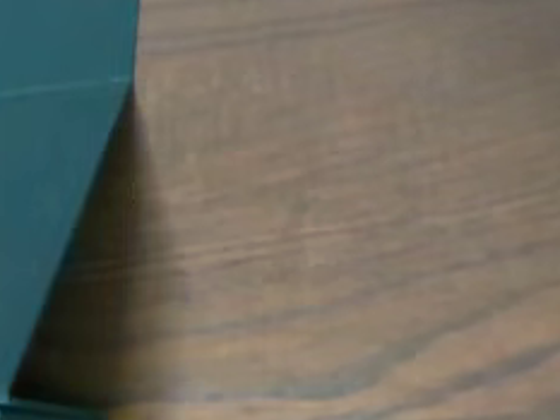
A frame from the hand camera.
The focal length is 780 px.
distance from camera to pixel (414, 224) ... 352 mm.
more remote of pixel (400, 322) and pixel (260, 80) ... Pixel (260, 80).
distance camera to pixel (517, 186) ... 344 mm.
depth of pixel (304, 356) ... 347 mm.
depth of pixel (227, 320) ... 360 mm.
pixel (260, 80) → pixel (400, 322) length ... 139 mm.
